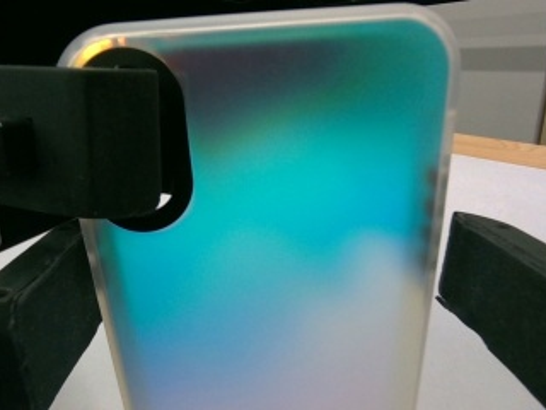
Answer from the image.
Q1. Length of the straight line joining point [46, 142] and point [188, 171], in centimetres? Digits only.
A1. 2.3

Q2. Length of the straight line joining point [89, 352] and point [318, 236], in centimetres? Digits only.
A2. 23.9

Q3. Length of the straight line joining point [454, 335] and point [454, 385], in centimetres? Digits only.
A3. 3.2

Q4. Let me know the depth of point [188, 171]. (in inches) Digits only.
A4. 2.4

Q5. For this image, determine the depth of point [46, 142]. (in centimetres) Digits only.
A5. 5.6

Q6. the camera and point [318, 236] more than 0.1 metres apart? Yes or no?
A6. no

